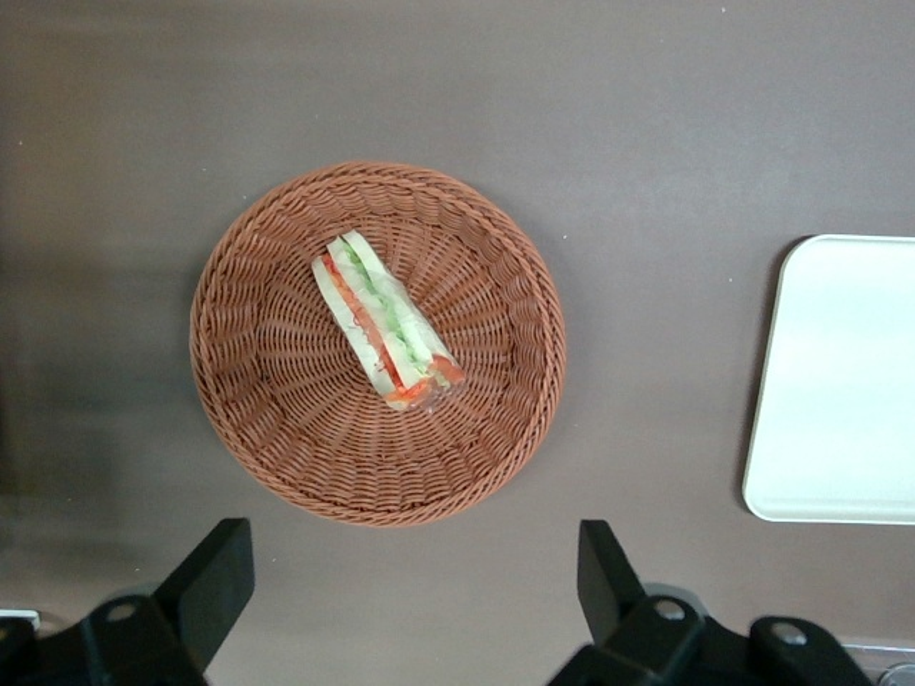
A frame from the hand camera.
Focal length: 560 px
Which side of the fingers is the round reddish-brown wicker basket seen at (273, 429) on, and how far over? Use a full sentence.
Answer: Taken left-right from the claw, the round reddish-brown wicker basket seen at (273, 429) is located 15 centimeters left.
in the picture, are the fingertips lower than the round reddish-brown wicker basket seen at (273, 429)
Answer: Yes.
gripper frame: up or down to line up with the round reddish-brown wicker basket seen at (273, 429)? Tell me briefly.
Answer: It's down in the gripper's frame.
